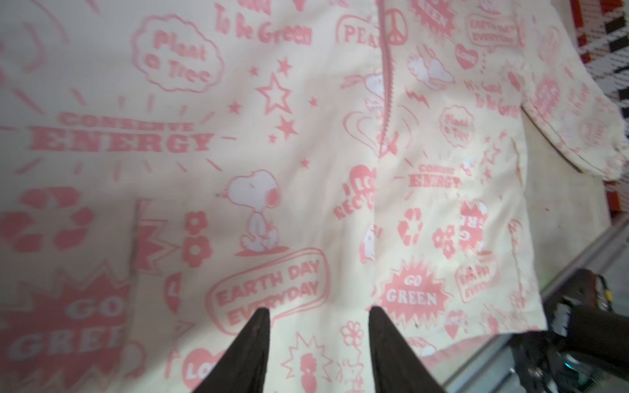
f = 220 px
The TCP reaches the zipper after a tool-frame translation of 2 inches right, 4 inches up and 6 inches forward.
